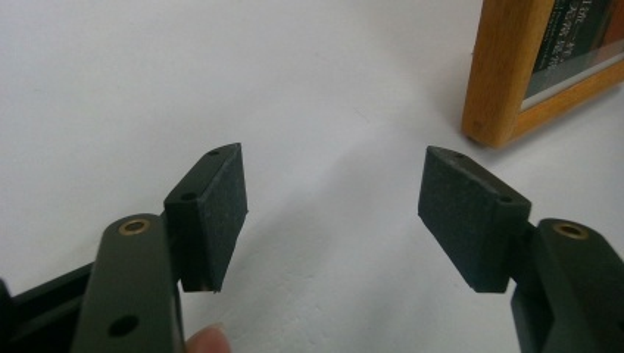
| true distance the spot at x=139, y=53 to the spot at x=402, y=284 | 17.4 centimeters |
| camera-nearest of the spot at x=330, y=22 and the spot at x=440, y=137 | the spot at x=440, y=137 |
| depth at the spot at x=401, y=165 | 15.3 centimeters |
